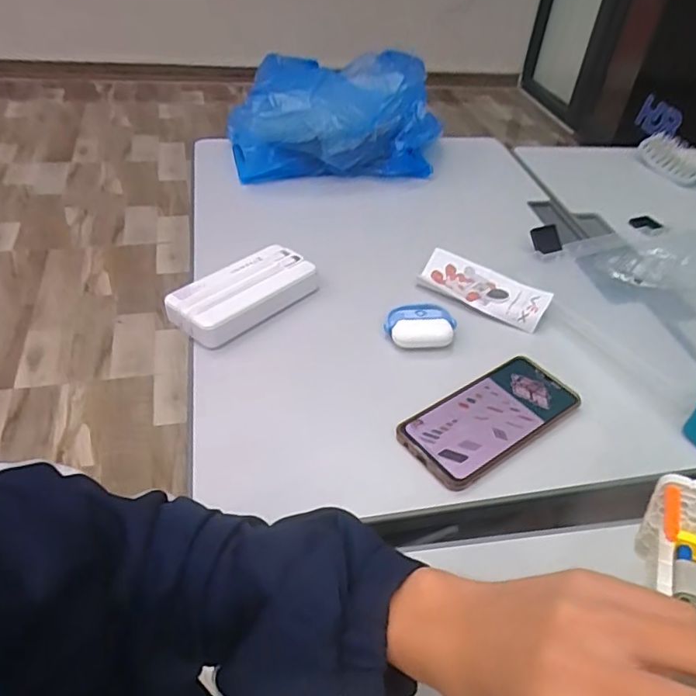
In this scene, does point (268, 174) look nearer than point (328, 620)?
No

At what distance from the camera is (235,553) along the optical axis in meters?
0.300

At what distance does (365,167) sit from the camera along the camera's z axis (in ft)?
2.602

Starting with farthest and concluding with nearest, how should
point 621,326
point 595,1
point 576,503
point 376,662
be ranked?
point 595,1 → point 621,326 → point 576,503 → point 376,662

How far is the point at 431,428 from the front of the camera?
0.453 metres

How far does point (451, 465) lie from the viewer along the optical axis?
16.84 inches

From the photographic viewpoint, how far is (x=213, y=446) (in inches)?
21.77

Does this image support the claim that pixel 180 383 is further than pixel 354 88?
Yes

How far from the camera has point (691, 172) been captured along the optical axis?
858 mm

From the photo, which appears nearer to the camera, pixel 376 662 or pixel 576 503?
pixel 376 662

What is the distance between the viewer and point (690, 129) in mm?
1665

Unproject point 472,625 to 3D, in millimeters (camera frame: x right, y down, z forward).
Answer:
(52, 117, 223)

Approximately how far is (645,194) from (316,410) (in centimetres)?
67.5

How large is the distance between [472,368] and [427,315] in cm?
6.7

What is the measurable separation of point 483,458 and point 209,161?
0.604 m

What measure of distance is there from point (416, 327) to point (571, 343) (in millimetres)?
161

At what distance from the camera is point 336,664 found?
25.0 cm

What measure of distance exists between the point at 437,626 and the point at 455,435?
220 mm

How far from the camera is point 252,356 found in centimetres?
53.2

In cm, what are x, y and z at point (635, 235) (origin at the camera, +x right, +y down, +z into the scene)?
(37.7, -14.6, 72.7)

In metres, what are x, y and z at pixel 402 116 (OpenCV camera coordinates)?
(0.073, -0.302, 0.763)

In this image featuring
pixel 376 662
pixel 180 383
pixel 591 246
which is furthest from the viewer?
pixel 180 383

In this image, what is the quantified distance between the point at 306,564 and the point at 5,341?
1.421m
